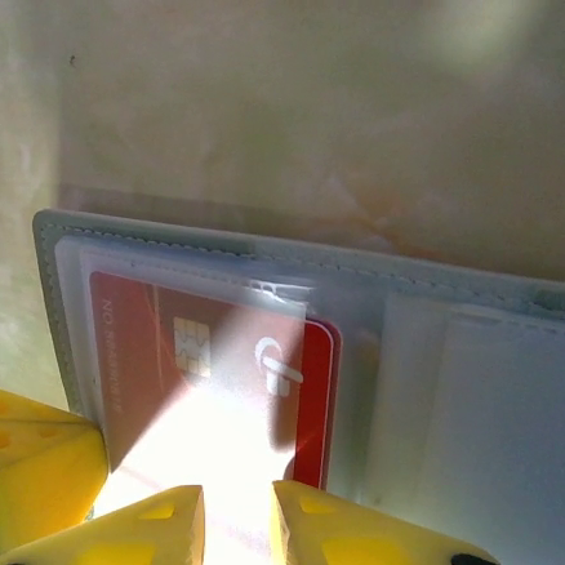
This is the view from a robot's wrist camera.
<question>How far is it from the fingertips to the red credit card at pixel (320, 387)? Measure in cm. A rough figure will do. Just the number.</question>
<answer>3</answer>
